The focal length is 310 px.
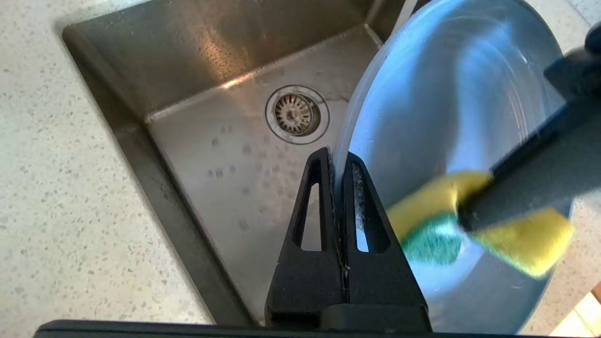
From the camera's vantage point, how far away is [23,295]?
21.4 centimetres

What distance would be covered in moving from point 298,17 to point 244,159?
0.789ft

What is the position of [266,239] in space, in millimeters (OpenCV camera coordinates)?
(-57, 104, 471)

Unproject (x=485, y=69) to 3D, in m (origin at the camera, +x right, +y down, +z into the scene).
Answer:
(0.114, -0.064, 0.191)

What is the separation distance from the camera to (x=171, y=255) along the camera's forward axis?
0.794 ft

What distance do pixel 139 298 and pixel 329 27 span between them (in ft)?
1.68

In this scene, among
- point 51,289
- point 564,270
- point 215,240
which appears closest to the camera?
point 51,289

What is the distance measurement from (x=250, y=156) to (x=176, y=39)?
7.76 inches

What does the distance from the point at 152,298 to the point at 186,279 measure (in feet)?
0.09

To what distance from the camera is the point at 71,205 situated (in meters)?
0.24

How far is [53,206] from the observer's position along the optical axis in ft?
0.77

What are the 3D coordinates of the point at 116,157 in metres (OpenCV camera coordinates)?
(-0.157, -0.012, 0.255)

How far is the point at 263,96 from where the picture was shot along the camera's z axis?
1.742ft

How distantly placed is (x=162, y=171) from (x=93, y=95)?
7.30 inches

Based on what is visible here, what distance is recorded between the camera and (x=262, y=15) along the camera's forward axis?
433 mm

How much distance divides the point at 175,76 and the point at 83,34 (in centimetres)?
13.8

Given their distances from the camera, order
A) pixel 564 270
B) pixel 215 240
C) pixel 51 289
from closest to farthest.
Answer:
1. pixel 51 289
2. pixel 564 270
3. pixel 215 240

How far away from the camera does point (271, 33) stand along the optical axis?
476 mm

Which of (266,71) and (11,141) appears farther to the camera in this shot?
(266,71)

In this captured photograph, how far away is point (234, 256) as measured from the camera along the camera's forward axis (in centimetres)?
45.4

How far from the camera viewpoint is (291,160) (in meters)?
0.51

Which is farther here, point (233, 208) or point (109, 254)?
point (233, 208)
